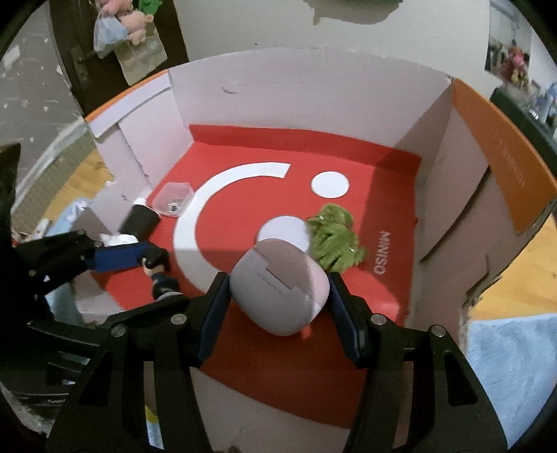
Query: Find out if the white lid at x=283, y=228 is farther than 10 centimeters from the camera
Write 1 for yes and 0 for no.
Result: 1
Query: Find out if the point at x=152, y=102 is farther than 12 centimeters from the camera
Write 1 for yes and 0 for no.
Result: 1
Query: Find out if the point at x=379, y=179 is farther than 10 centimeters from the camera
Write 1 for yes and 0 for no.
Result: 1
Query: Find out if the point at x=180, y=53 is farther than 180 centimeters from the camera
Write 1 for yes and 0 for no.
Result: 0
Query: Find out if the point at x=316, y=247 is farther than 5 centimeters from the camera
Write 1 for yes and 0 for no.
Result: 1
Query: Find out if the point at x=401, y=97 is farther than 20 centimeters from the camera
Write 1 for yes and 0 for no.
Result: 0
